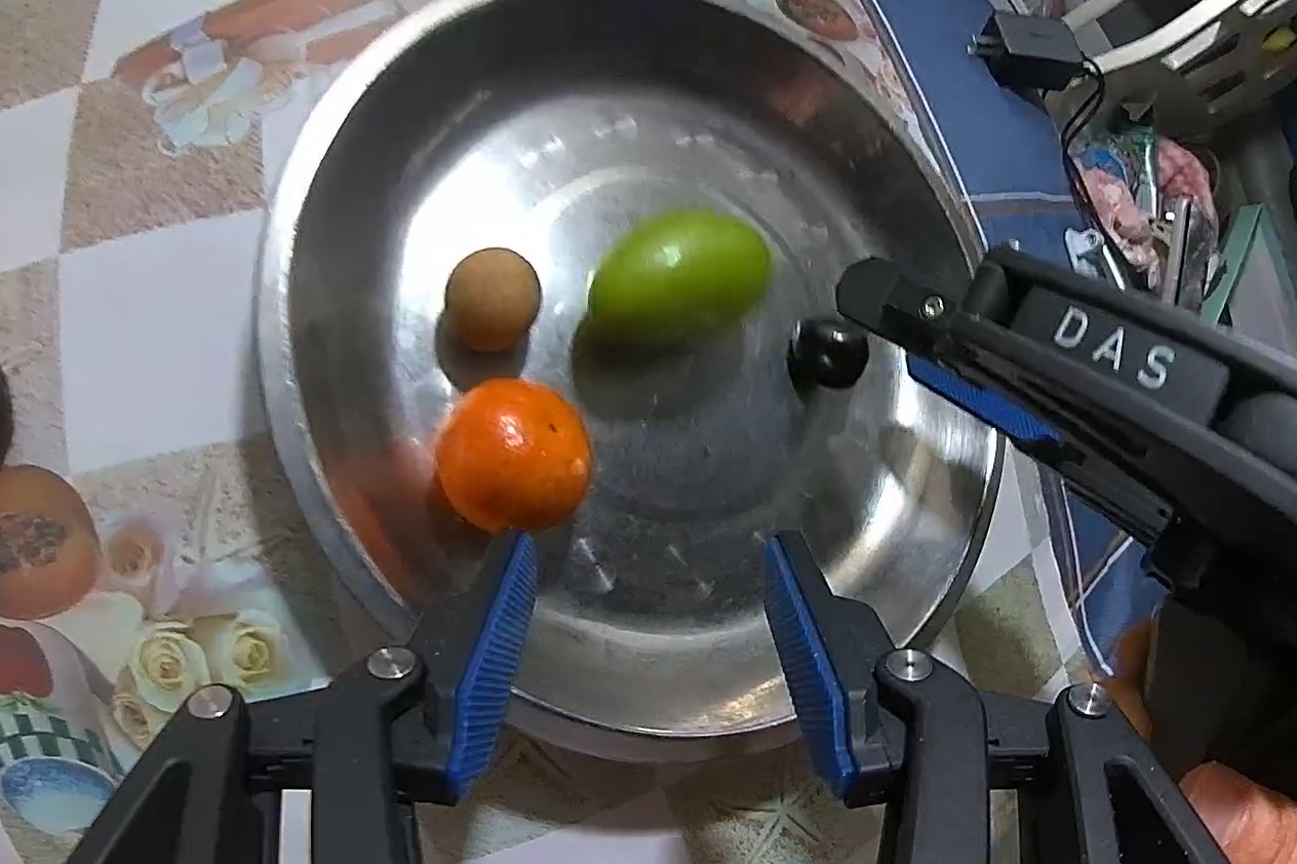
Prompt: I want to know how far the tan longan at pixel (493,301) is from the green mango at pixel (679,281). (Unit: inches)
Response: around 1.8 inches

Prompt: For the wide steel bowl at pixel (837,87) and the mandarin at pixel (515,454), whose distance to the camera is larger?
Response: the wide steel bowl

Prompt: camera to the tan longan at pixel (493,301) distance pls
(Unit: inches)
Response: around 5.8 inches

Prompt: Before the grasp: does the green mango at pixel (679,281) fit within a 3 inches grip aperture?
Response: yes

